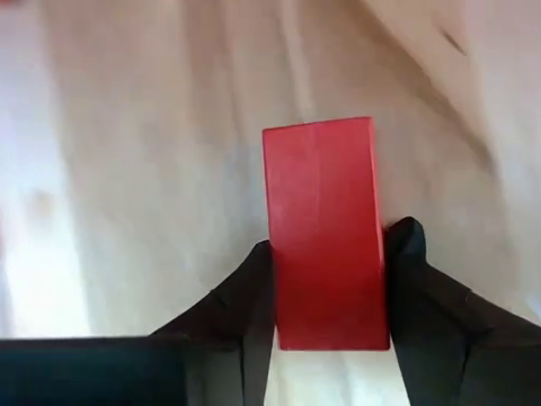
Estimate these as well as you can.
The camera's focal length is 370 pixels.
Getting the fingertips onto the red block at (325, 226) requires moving zero centimetres left, two centimetres up and one centimetre back.
